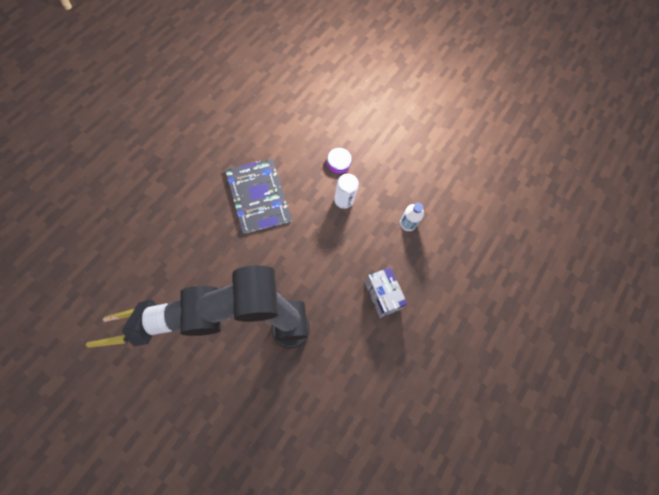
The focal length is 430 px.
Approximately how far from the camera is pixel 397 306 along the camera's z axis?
1272 millimetres

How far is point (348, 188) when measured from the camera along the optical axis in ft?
4.428

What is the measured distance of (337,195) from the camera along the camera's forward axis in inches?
55.25

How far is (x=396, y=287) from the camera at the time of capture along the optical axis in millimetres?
1292

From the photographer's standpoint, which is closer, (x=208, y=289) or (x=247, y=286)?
(x=247, y=286)

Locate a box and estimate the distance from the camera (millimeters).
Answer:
[385, 292], 1284 millimeters

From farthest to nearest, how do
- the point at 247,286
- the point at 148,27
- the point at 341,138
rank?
the point at 148,27, the point at 341,138, the point at 247,286

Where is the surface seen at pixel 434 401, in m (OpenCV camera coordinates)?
(0.310, 0.453, 1.262)

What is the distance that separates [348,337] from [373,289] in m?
0.165

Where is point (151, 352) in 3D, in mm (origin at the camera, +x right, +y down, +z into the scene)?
(-516, 305, 1244)

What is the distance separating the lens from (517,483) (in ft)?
3.946

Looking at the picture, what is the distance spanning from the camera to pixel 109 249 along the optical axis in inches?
52.82

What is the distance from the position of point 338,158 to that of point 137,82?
31.38 inches

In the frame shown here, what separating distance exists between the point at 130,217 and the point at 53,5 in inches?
38.82

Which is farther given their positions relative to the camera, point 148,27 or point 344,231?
point 148,27

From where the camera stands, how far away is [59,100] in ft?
4.977

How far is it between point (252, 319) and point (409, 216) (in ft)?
2.271

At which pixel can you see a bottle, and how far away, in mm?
(412, 217), 1364 mm

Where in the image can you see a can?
(338, 160)

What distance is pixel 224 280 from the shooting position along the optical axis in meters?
1.337
